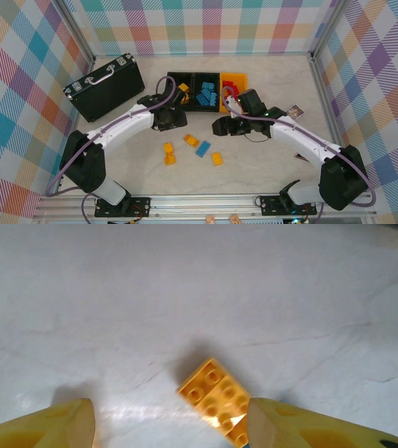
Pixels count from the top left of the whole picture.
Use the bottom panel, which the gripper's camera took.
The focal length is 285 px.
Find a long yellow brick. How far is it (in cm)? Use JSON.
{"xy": [219, 401], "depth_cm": 18.4}
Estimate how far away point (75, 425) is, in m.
0.076
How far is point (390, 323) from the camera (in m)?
0.224
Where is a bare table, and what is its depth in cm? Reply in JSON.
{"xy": [85, 276], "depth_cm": 17.7}
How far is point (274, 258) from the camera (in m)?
0.198
